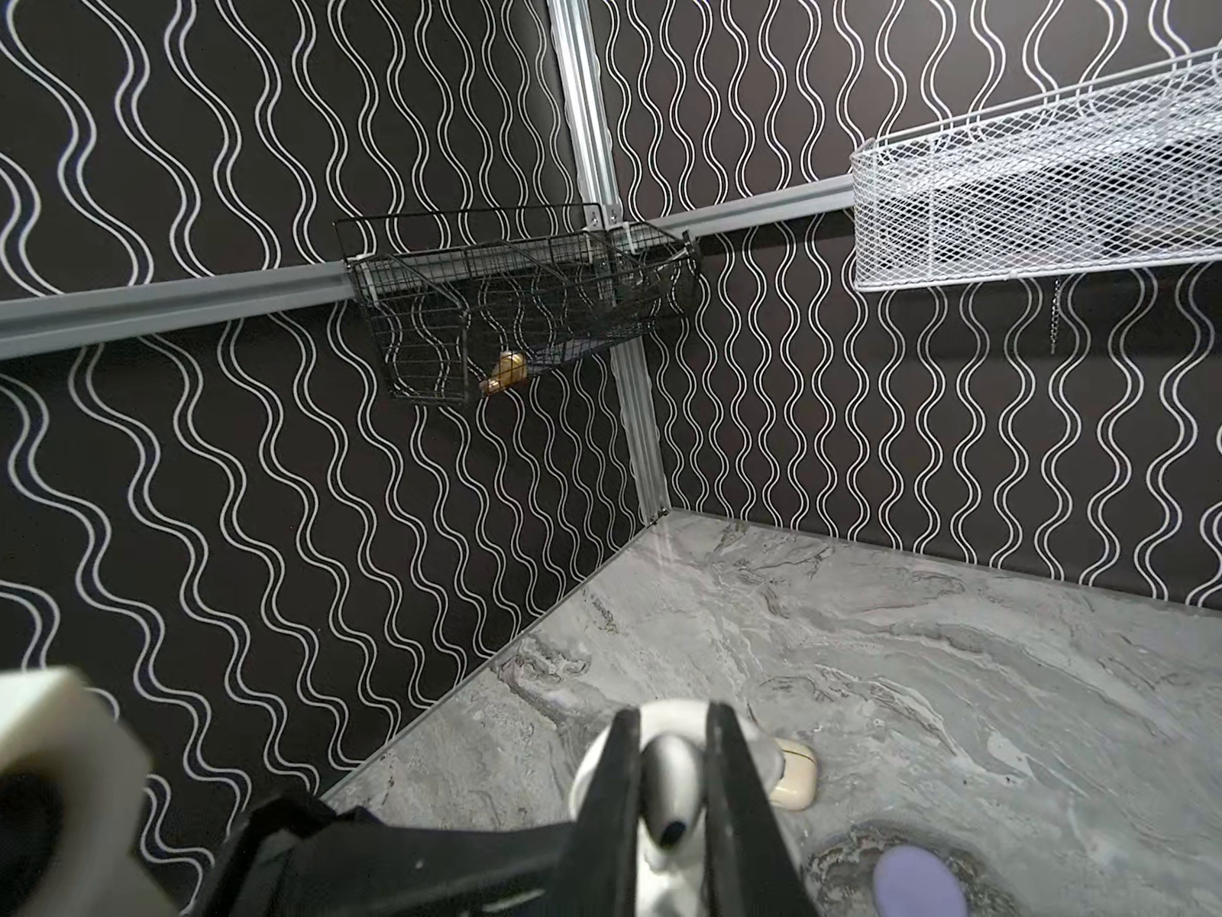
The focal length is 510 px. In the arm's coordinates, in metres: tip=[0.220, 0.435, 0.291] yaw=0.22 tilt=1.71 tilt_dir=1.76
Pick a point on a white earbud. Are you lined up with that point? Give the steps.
White earbud: at (672, 793)
Where the gripper would land if lowered straight down: below the image
Gap right in the image ≈ 0.003 m
Gap up in the image ≈ -0.019 m (as if seen from straight overhead; perspective puts the point's pixel above the landing spot)
Image right, in the arm's axes = (cos(yaw), sin(yaw)) = (cos(0.22), sin(0.22)) = (0.976, 0.218)
Image up, in the arm's axes = (-sin(yaw), cos(yaw)) = (-0.218, 0.976)
Move = gap right * image right + gap up * image up = 0.003 * (0.976, 0.218) + (-0.019) * (-0.218, 0.976) = (0.007, -0.018) m
Goal = tip + move = (0.220, 0.435) + (0.007, -0.018) = (0.227, 0.417) m
Distance to move = sqrt(0.007^2 + (-0.018)^2) = 0.019 m
Lined up (within 0.02 m)? 0.019 < 0.02, so yes
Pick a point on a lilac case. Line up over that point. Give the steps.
Lilac case: at (916, 881)
Where the gripper would land if lowered straight down: below the image
Gap right in the image ≈ 0.106 m
Gap up in the image ≈ 0.133 m
Image right, in the arm's axes = (cos(yaw), sin(yaw)) = (cos(0.22), sin(0.22)) = (0.976, 0.218)
Image up, in the arm's axes = (-sin(yaw), cos(yaw)) = (-0.218, 0.976)
Move = gap right * image right + gap up * image up = 0.106 * (0.976, 0.218) + 0.133 * (-0.218, 0.976) = (0.074, 0.153) m
Goal = tip + move = (0.220, 0.435) + (0.074, 0.153) = (0.294, 0.588) m
Distance to move = sqrt(0.074^2 + 0.153^2) = 0.170 m
Lined up before moving (within 0.02 m)? 0.170 >= 0.02, so no
